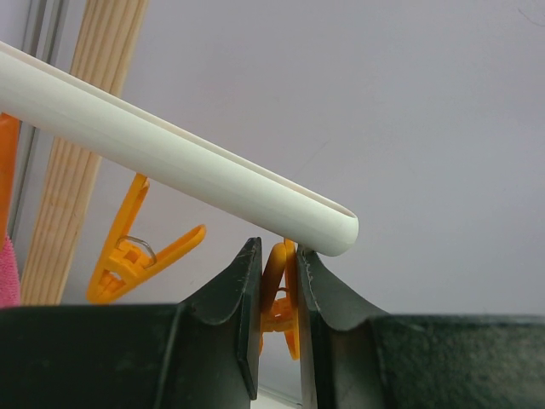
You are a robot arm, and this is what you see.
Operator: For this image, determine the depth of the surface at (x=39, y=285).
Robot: 16.2 inches.
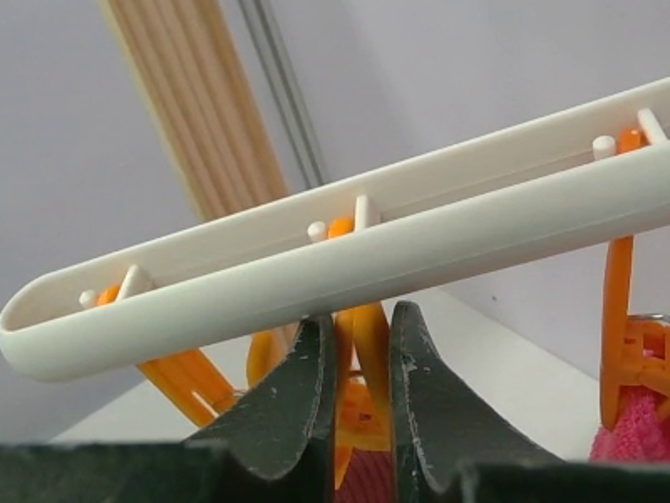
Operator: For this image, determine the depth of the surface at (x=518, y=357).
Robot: 28.1 inches.
